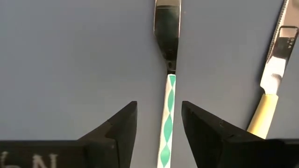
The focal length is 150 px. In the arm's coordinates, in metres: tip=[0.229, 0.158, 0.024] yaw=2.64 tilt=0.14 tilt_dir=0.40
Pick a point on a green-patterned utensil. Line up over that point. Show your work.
Green-patterned utensil: at (167, 118)
Spot straight below the gripper: (163, 90)
Offset right in the picture ≈ 0.005 m
Offset up in the picture ≈ -0.027 m
Picture right, in the arm's axes = (cos(yaw), sin(yaw)) = (cos(2.64), sin(2.64)) = (-0.877, 0.481)
Picture up, in the arm's axes = (-sin(yaw), cos(yaw)) = (-0.481, -0.877)
Move = offset right × picture right + offset up × picture up = 0.005 × (-0.877, 0.481) + (-0.027) × (-0.481, -0.877) = (0.009, 0.026) m
New position = tip + move = (0.229, 0.158) + (0.009, 0.026) = (0.238, 0.184) m
Distance to move = √(0.009² + 0.026²) = 0.028 m
Lined up before moving (within 0.02 m)? 0.028 ≥ 0.02, so no
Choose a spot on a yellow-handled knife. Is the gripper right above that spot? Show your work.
Yellow-handled knife: at (268, 100)
Spot straight below the gripper: (163, 90)
Offset right in the picture ≈ 0.091 m
Offset up in the picture ≈ -0.006 m
Picture right, in the arm's axes = (cos(yaw), sin(yaw)) = (cos(2.64), sin(2.64)) = (-0.877, 0.481)
Picture up, in the arm's axes = (-sin(yaw), cos(yaw)) = (-0.481, -0.877)
Move = offset right × picture right + offset up × picture up = 0.091 × (-0.877, 0.481) + (-0.006) × (-0.481, -0.877) = (-0.077, 0.049) m
New position = tip + move = (0.229, 0.158) + (-0.077, 0.049) = (0.152, 0.207) m
Distance to move = √((-0.077)² + 0.049²) = 0.091 m
Lined up (within 0.02 m)? 0.091 ≥ 0.02, so no
